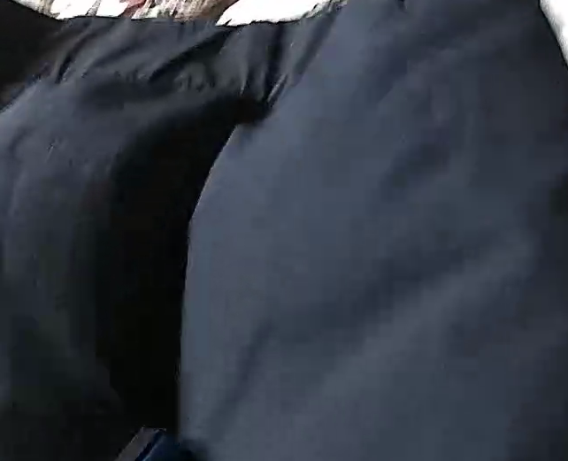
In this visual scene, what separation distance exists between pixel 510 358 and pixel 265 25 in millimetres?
151

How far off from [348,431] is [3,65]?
17.0 centimetres

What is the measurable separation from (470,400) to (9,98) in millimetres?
170

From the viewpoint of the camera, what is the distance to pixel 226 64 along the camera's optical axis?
0.566 feet

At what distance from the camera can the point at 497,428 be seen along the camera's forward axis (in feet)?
0.22

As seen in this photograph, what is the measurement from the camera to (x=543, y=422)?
0.07 meters

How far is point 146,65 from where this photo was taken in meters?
0.17

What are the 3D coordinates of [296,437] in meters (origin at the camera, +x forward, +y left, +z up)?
(0.084, -0.001, -0.033)

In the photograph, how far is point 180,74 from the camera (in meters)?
0.17

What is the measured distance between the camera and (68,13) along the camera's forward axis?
47.2cm

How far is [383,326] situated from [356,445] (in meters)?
0.02

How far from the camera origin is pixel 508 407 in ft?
0.23

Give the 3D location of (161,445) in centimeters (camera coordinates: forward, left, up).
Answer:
(9.8, 2.5, -4.0)

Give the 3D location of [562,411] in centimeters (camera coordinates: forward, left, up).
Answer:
(6.7, -3.9, -2.6)

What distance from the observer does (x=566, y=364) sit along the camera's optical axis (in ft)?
0.23

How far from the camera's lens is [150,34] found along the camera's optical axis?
0.18m
